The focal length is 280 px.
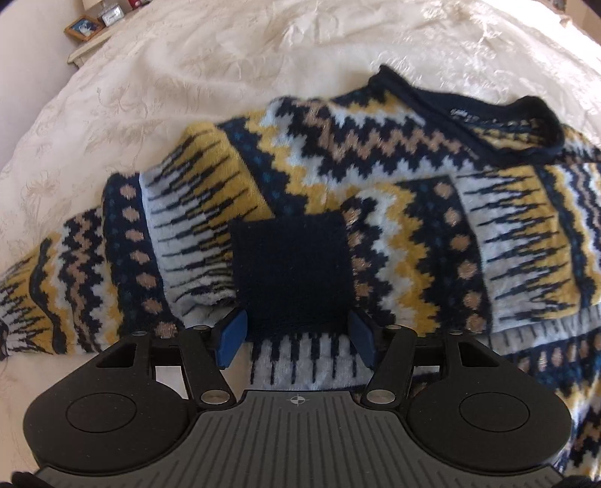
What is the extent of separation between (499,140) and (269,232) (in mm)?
184

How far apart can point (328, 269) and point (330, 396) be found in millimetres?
89

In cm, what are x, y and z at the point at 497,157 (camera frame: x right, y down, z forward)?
(14.2, -6.6, 15.4)

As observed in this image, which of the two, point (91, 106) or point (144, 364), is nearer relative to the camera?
point (144, 364)

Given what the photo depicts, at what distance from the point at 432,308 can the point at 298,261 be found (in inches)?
3.05

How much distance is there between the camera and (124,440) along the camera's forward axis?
0.04m

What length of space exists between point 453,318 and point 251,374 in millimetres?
116

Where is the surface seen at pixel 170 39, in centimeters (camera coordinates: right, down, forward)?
(-23.2, -38.6, 36.4)

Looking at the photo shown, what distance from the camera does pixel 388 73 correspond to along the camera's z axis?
0.18m

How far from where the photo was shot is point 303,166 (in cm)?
16.6

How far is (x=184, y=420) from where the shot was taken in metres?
0.05

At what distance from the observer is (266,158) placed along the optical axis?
0.17 meters

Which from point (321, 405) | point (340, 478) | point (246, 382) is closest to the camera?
point (340, 478)

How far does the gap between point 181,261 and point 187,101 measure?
0.18 m

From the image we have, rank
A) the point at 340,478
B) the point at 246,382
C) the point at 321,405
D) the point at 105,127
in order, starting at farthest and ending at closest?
1. the point at 105,127
2. the point at 246,382
3. the point at 321,405
4. the point at 340,478

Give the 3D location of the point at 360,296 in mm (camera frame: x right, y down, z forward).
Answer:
(34, 25, 145)

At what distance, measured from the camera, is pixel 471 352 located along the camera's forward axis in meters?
0.08

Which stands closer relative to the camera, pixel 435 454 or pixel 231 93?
pixel 435 454

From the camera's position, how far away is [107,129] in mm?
260

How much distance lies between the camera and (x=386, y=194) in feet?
0.51

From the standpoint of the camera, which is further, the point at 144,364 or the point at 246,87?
the point at 246,87

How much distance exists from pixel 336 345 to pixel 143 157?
0.741 feet

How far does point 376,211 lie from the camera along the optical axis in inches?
5.97
